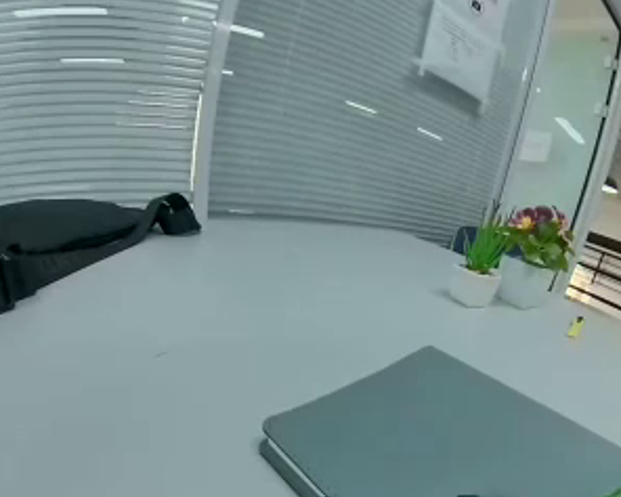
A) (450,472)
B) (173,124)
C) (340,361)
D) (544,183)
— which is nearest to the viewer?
(450,472)

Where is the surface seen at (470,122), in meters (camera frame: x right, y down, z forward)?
(0.530, -0.471, 1.041)

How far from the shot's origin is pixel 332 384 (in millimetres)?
180

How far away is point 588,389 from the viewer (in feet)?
0.607

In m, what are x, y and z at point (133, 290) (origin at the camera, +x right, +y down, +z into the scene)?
(-0.177, 0.033, 0.310)

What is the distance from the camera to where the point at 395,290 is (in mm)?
382

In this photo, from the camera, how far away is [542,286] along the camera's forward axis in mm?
377

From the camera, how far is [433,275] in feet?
1.606

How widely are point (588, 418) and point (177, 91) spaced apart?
0.864 m

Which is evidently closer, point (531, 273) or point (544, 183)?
point (531, 273)

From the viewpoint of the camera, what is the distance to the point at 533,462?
100 mm

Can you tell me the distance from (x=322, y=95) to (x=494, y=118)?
68.4 centimetres

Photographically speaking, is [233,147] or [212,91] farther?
[233,147]

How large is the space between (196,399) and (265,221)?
67.3 centimetres

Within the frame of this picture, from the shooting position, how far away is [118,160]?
2.224 ft

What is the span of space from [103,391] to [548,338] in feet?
1.355

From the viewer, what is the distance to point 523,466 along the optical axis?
98 millimetres

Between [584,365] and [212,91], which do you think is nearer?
[584,365]

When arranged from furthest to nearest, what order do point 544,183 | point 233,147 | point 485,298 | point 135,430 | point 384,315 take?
point 544,183 → point 233,147 → point 485,298 → point 384,315 → point 135,430

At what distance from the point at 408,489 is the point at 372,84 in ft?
3.157

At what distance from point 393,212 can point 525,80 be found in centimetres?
81.4

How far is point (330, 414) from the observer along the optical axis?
0.135 metres

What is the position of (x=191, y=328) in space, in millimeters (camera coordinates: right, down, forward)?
(-93, 57, 241)
